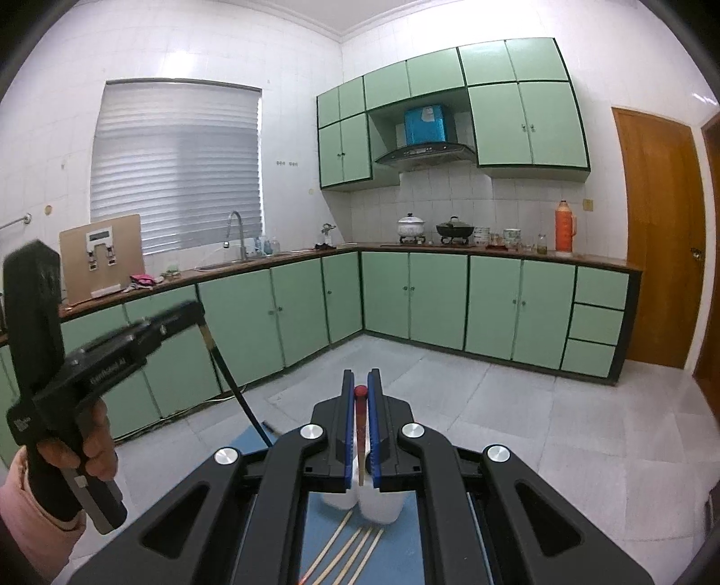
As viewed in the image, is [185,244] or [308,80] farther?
[308,80]

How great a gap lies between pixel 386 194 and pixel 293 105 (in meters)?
1.32

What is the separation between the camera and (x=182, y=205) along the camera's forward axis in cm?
157.9

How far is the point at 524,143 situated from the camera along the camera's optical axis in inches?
51.68

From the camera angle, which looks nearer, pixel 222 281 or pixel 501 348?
pixel 222 281

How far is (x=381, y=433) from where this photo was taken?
78 mm

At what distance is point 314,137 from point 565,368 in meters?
2.93

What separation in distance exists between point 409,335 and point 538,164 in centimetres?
161.8

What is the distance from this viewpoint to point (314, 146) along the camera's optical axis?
239.2 cm

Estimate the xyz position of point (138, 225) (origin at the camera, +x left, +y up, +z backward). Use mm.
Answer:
(1243, 454, -1134)

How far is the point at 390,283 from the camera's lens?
2192 millimetres

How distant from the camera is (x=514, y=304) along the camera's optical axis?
5.220 feet

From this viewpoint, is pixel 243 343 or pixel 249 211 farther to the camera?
pixel 249 211

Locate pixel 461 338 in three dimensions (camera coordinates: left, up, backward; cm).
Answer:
(-74.0, -23.1, -191.1)

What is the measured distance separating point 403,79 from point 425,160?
748 mm

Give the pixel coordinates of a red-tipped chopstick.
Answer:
(360, 419)

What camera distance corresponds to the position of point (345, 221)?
288.5 centimetres

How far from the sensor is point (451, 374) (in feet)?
5.62
